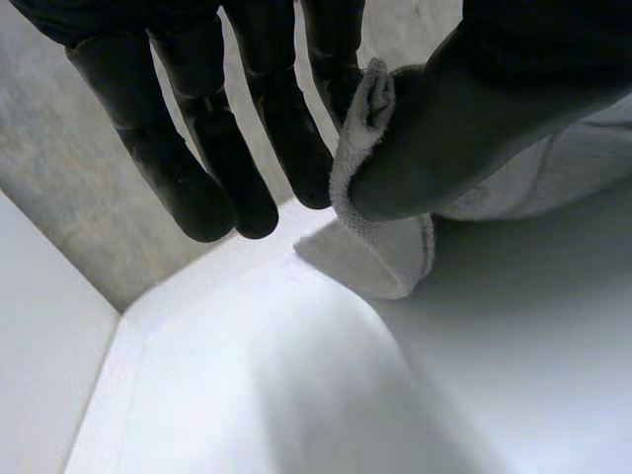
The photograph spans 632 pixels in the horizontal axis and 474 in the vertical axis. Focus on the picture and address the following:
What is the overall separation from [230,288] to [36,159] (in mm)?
347

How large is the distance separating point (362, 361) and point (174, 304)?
347 mm

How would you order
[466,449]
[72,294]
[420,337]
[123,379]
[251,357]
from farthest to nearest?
1. [72,294]
2. [123,379]
3. [251,357]
4. [420,337]
5. [466,449]

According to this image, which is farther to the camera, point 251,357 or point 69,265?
point 69,265

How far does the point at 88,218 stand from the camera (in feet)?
1.902

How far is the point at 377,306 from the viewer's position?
286mm

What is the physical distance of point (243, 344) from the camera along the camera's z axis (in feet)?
1.123

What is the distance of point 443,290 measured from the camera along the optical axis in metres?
0.262

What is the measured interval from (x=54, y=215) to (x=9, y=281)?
0.163m

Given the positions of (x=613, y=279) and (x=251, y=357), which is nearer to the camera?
(x=613, y=279)

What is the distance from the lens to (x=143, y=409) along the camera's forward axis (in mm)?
347

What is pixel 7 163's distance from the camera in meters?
0.530

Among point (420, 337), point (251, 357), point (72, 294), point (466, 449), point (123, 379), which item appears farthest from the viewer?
point (72, 294)

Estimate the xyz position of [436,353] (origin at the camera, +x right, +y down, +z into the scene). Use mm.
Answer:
(69, 65, 223)

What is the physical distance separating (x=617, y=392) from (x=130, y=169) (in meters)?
0.604

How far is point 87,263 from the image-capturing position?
0.598 m

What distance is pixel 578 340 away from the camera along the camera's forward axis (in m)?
0.186

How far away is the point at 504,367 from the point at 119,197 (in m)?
0.567

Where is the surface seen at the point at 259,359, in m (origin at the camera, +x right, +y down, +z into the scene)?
(-0.046, 0.096, 0.310)

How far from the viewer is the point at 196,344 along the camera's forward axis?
39.1 cm

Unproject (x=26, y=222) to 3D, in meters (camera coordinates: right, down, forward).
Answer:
(-0.405, -0.025, 0.534)

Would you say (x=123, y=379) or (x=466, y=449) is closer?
(x=466, y=449)

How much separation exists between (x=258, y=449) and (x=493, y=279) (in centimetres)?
18.1
